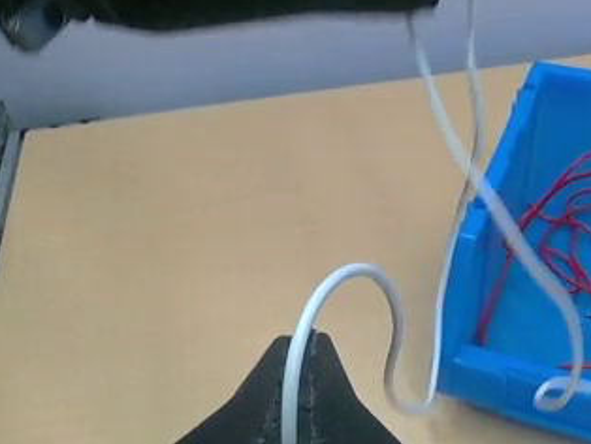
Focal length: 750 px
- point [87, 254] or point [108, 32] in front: point [87, 254]
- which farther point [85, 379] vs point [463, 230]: point [85, 379]
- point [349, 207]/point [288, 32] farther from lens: point [288, 32]
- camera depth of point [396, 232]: 55.5 cm
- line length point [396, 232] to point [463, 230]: 17.1 cm
